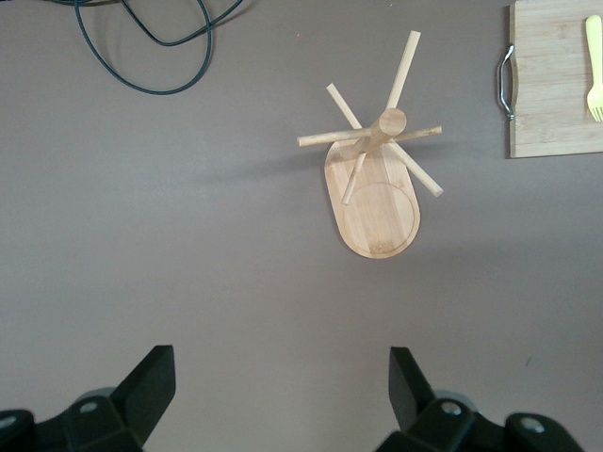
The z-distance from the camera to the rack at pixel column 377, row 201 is 61cm.
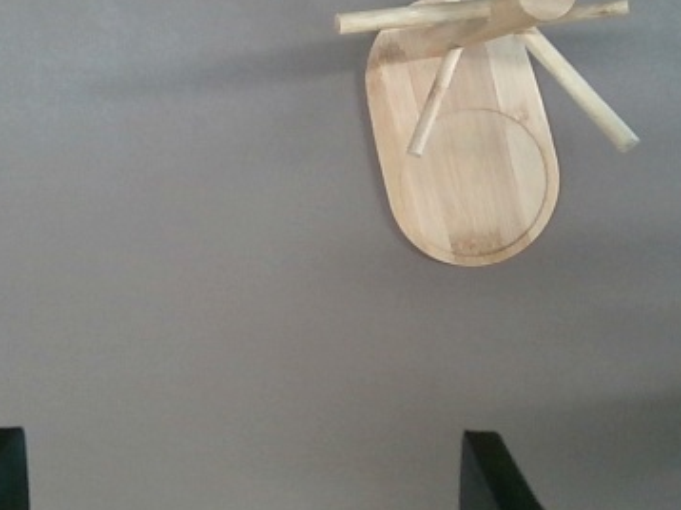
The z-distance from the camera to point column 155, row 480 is 66cm.
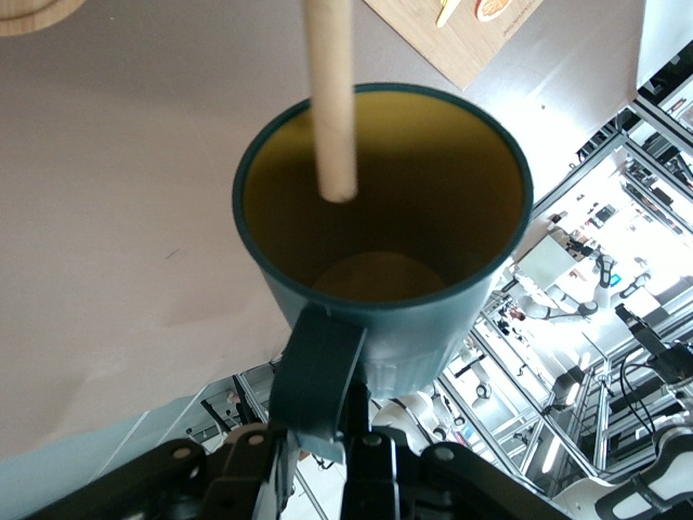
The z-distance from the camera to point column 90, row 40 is 28cm.
